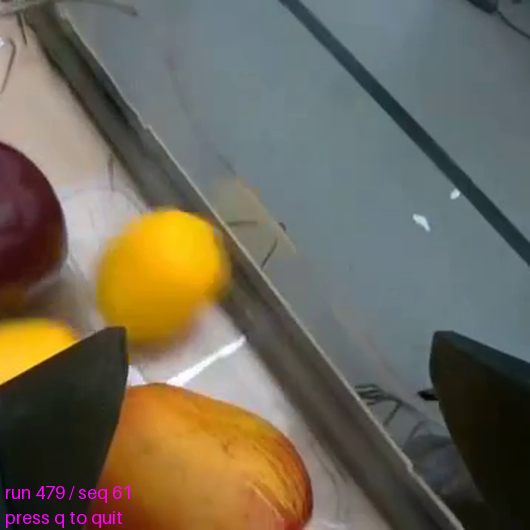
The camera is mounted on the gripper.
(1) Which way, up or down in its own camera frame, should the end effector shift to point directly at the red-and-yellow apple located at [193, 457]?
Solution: down
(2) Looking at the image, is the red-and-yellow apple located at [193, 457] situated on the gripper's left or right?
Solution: left
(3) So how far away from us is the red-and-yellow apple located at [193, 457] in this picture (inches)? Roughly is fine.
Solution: 6 inches
